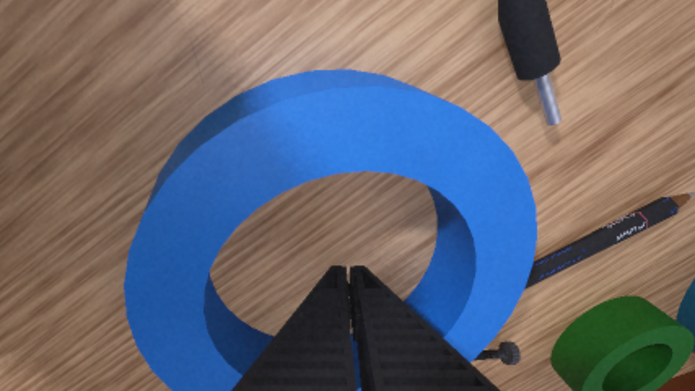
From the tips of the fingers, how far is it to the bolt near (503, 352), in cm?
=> 8.9 centimeters.
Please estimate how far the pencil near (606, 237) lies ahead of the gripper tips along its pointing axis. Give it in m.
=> 0.023 meters.
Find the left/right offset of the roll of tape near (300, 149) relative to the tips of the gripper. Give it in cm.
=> Left: 1.3 centimeters.
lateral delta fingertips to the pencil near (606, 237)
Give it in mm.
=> Right: 95 millimeters.
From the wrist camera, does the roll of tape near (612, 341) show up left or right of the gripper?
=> Right.
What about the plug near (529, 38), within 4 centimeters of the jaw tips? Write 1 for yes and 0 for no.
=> 0
